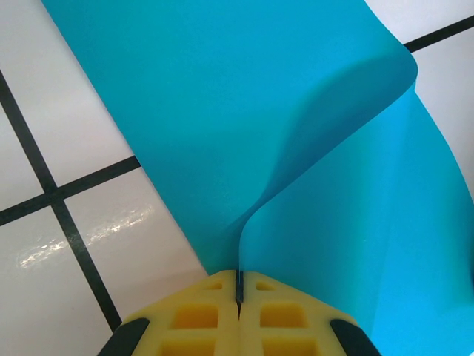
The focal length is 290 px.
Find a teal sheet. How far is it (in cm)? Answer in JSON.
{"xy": [277, 125], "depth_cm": 9.7}
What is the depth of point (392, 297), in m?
0.103
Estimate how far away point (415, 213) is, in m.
0.104
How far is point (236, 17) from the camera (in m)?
0.094
